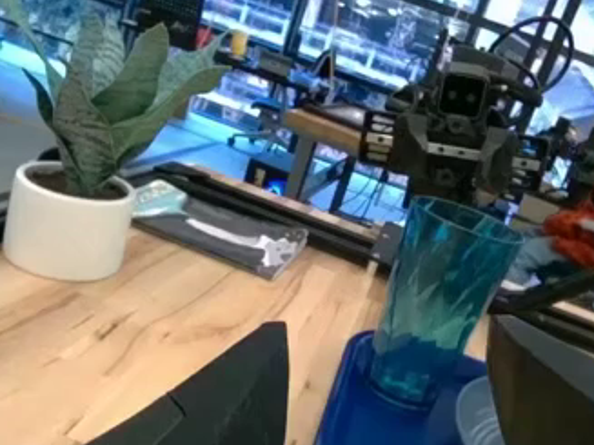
Question: How far forward until the jaws are level with the white plant pot near <66, 233>?
A. 35.7 cm
B. 24.6 cm
C. 75.5 cm
D. 51.9 cm
Answer: A

Question: Going 79 cm along the direction the fingers point: short of the potted plant still?
A. Yes
B. No
Answer: B

Question: does the tool need to go right to center on the potted plant
A. Yes
B. No
Answer: B

Question: How far must I translate sideways so my jaws align with the white plant pot near <66, 233>?
A. left 23.0 cm
B. right 23.0 cm
Answer: A

